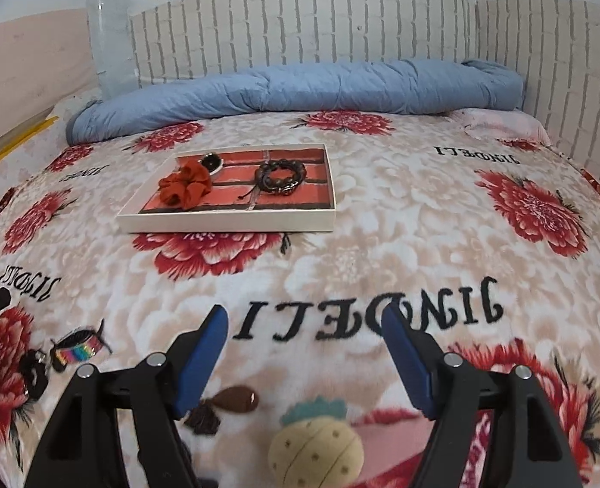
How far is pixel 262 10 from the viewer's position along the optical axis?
87.1 cm

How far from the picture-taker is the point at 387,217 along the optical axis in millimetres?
354

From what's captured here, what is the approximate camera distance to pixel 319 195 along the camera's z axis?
1.349 feet

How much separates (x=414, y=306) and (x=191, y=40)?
1.44 m

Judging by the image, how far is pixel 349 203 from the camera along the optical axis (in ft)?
1.27

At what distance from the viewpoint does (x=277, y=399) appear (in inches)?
7.25

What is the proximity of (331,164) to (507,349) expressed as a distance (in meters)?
0.42

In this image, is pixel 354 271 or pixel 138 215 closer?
pixel 354 271

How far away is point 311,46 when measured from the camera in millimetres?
1001

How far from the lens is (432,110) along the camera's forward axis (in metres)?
0.76

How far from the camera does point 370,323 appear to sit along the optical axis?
0.23m

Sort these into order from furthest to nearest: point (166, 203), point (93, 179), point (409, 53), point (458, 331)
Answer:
point (409, 53)
point (93, 179)
point (166, 203)
point (458, 331)

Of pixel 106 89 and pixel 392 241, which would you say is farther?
pixel 106 89

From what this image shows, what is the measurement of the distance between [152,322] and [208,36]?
1.33 metres

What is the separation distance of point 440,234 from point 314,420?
0.912 feet

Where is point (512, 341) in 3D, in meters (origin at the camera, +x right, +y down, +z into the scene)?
(0.212, 0.100, 0.188)

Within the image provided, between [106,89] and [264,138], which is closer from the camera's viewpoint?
[264,138]

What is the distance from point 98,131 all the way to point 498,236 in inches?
53.69

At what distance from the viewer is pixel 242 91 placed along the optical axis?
78.8cm

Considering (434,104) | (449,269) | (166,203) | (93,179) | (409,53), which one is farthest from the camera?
(409,53)

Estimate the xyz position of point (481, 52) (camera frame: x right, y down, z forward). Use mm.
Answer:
(928, -968, 845)

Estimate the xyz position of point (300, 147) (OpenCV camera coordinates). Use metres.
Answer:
(0.001, -0.193, 0.506)

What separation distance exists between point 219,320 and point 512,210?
48.6cm
